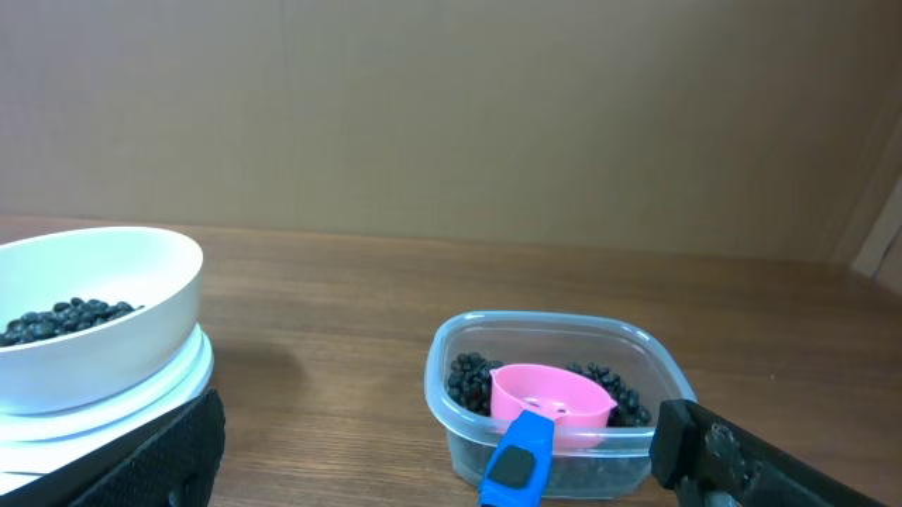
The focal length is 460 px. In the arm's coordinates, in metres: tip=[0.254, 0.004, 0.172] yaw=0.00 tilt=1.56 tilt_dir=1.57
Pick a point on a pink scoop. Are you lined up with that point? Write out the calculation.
Pink scoop: pixel (543, 389)
Going straight down, the gripper lands: below the picture
Error right in the picture ≈ 0.073 m
Error up in the picture ≈ 0.176 m
Picture right, in the arm's axes = (cos(yaw), sin(yaw)) = (cos(0.00), sin(0.00)) = (1.000, 0.000)
Picture up, in the arm's axes = (-sin(yaw), cos(yaw)) = (0.000, 1.000)
Move = error right × picture right + error up × picture up = 0.073 × (1.000, 0.000) + 0.176 × (0.000, 1.000) = (0.073, 0.176) m
Goal = tip + move = (0.254, 0.004) + (0.073, 0.176) = (0.327, 0.180) m
Distance to move = √(0.073² + 0.176²) = 0.191 m
Lined up (within 0.02 m)? 0.191 ≥ 0.02, so no
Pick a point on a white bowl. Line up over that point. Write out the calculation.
White bowl: pixel (114, 265)
Going straight down, the gripper lands: below the picture
Error right in the picture ≈ -0.270 m
Error up in the picture ≈ 0.259 m
Picture right, in the arm's axes = (cos(yaw), sin(yaw)) = (cos(0.00), sin(0.00)) = (1.000, 0.000)
Picture up, in the arm's axes = (-sin(yaw), cos(yaw)) = (0.000, 1.000)
Move = error right × picture right + error up × picture up = -0.270 × (1.000, 0.000) + 0.259 × (0.000, 1.000) = (-0.270, 0.259) m
Goal = tip + move = (0.254, 0.004) + (-0.270, 0.259) = (-0.016, 0.263) m
Distance to move = √((-0.270)² + 0.259²) = 0.374 m
Lined up before moving (within 0.02 m)? 0.374 ≥ 0.02, so no
